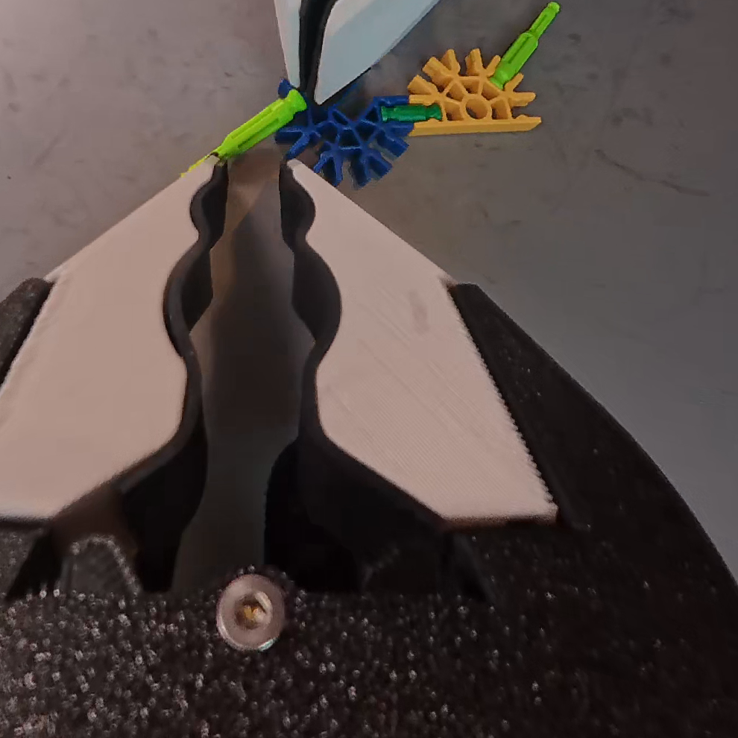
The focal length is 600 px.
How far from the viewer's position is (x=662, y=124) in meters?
0.187

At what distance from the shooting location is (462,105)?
0.162 m

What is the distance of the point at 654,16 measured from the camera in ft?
0.619

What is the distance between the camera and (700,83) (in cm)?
19.2

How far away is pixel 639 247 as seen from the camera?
18.2 cm

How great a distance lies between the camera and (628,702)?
0.059 meters

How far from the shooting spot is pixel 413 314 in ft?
0.307

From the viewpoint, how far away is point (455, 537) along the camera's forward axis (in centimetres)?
7.1

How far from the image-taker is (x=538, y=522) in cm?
7.3
